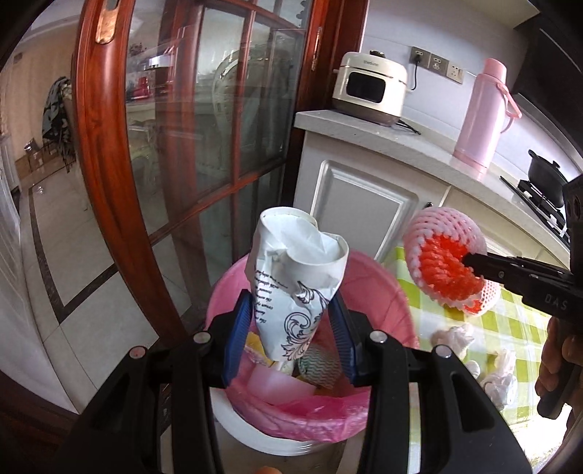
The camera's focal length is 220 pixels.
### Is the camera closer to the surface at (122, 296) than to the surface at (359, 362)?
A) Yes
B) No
B

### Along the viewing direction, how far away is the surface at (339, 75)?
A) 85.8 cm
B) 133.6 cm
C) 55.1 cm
C

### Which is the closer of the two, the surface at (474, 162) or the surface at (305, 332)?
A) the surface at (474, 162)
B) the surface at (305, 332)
B

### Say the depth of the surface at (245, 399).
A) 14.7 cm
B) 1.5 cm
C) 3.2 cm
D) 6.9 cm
A

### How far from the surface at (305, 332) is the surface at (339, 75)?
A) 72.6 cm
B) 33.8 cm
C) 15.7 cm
A

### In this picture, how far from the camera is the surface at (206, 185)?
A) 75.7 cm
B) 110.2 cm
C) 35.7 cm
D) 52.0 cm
D

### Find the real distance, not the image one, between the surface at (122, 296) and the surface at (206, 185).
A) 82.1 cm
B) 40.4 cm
A

